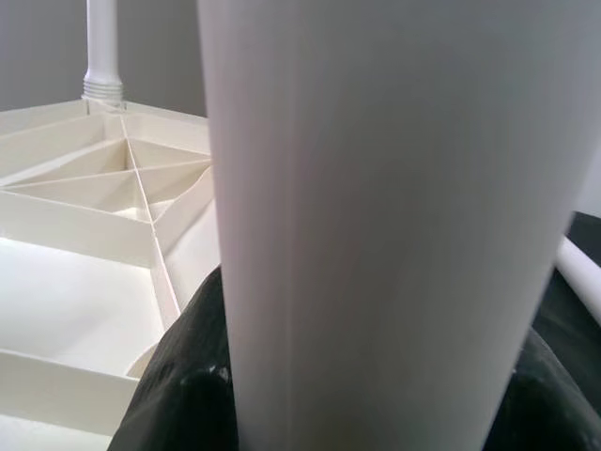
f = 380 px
Question: farther from camera: the point at (386,284) or the point at (119,176)? Tell me briefly.
Answer: The more distant is the point at (119,176).

Question: How far into the scene is the point at (96,195), counting from the camera? Roughly is fine. Tell me briefly.
Answer: 27 centimeters.

Question: distance camera the point at (327,226)
Roughly is fine. Tell me briefly.
Answer: Somewhere near 5 centimeters.

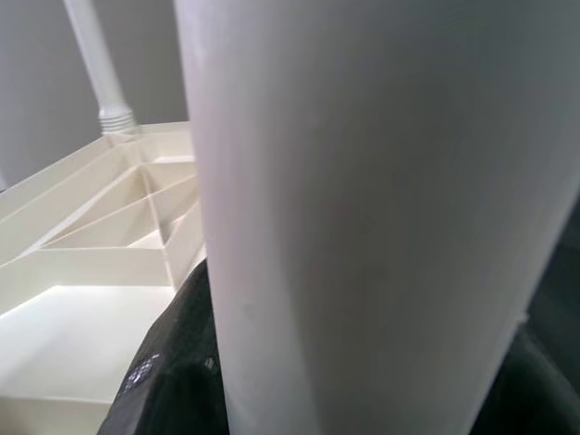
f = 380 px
Question: farther from camera: the point at (475,426) or the point at (85,167)? Tell me briefly.
Answer: The more distant is the point at (85,167).

Question: How far into the scene is the point at (290,240), counting from the camera? Roughly is fine. Tell me briefly.
Answer: 5 centimeters.

Question: distance camera the point at (50,209)
Roughly is fine. Tell me briefly.
Answer: Somewhere near 30 centimeters.

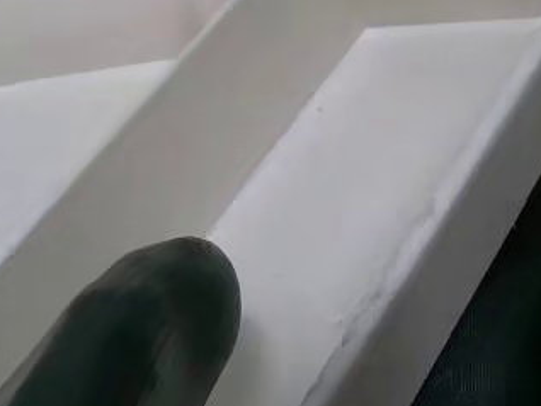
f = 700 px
Question: farther from camera: the point at (533,235) or the point at (215,19)? Tell me briefly.
Answer: The more distant is the point at (215,19).

Question: How far into the scene is the point at (470,279), counting from the camera? Roughly is fine. Tell me briefly.
Answer: 10 centimeters.

Question: distance camera the point at (359,221)
Roughly is fine. Tell me briefly.
Answer: Somewhere near 13 centimeters.

